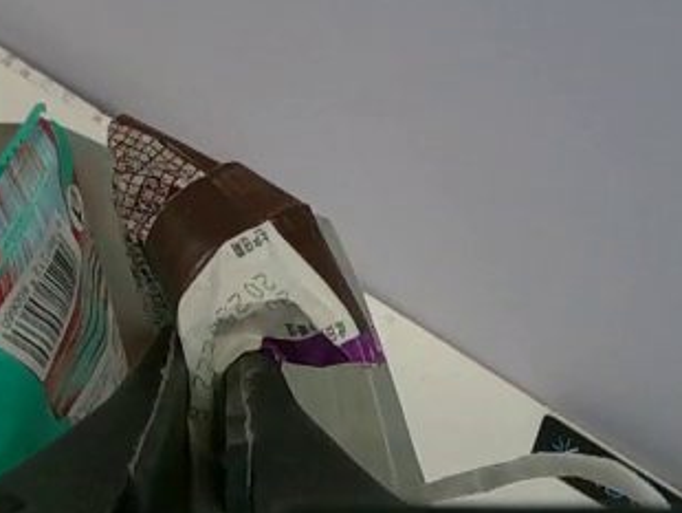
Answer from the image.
<question>How far does the camera sit from point (38, 230)?</question>
<answer>~19.3cm.</answer>
<question>Compute the depth difference, point (438, 12) minus point (62, 186).</question>
<answer>~17.4cm.</answer>
<question>dist point (62, 186) to point (493, 186)?</question>
<answer>~27.7cm.</answer>
<question>What distance is point (493, 186) from the camera at?</question>
<answer>~43.3cm.</answer>
<question>Say whether point (498, 106) sits closer to the lens than point (82, 227) does. Write 1 for yes and 0 for no.</question>
<answer>0</answer>
<question>What is the distance between the camera and point (359, 302)?</question>
<answer>~14.0cm.</answer>
<question>What's the 3D distance point (438, 12) to point (359, 302)?</question>
<answer>~25.6cm.</answer>
